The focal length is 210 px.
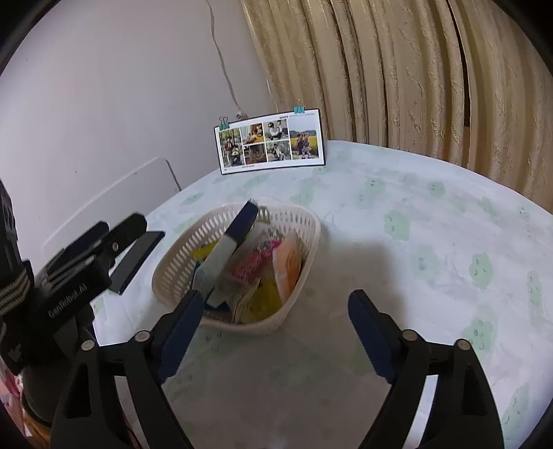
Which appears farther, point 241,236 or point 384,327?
point 241,236

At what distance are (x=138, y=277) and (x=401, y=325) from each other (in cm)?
40.1

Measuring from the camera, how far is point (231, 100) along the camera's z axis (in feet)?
3.209

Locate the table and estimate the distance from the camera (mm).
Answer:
(431, 241), 245 mm

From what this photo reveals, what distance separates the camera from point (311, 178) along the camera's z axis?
44.9cm

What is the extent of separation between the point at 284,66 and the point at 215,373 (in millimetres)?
1291

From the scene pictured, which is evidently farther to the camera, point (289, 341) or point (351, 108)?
point (351, 108)

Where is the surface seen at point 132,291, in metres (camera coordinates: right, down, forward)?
(-0.243, 0.096, 0.294)

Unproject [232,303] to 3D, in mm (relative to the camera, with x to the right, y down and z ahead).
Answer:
(-38, 61, 182)

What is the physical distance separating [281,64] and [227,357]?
50.01 inches

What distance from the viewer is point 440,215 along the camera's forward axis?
0.913 feet

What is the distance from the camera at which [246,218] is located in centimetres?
21.7

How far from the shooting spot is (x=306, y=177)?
0.457 metres

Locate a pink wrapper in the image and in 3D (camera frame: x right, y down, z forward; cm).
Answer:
(257,262), at (-1.6, 2.5, 19.4)

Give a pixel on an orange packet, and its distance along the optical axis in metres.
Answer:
[288,266], 0.172 metres

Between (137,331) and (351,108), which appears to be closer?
(137,331)

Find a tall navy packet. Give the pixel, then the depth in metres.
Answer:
(238, 231), 0.202 metres

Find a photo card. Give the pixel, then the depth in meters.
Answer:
[271, 141], 0.504 meters

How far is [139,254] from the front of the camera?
0.360 metres

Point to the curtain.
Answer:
[414, 69]

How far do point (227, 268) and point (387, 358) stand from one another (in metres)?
0.151

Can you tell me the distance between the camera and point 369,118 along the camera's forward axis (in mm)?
766

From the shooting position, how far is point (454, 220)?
260 mm
